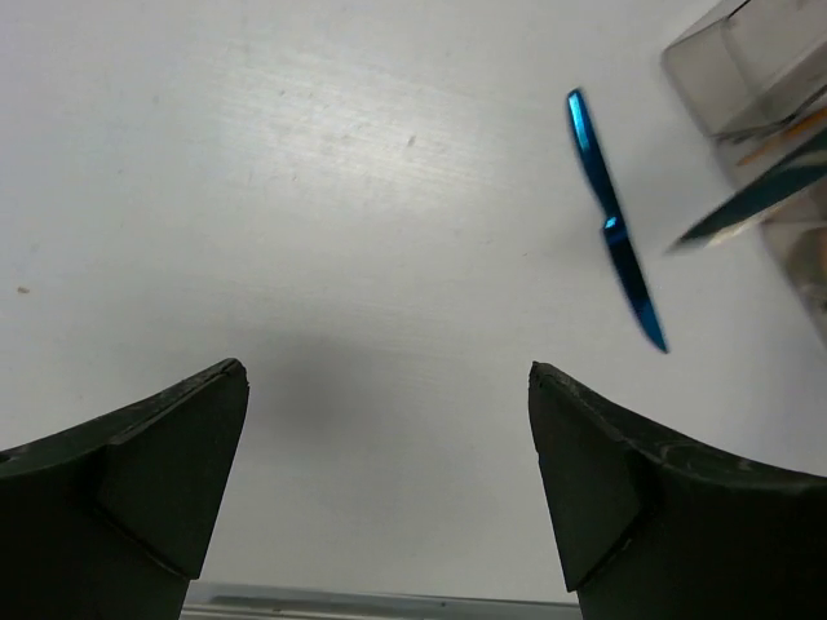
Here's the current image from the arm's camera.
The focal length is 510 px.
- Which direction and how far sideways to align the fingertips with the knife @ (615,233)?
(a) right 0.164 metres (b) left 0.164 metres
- (a)
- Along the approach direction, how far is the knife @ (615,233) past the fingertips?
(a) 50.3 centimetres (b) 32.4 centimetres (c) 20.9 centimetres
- (c)
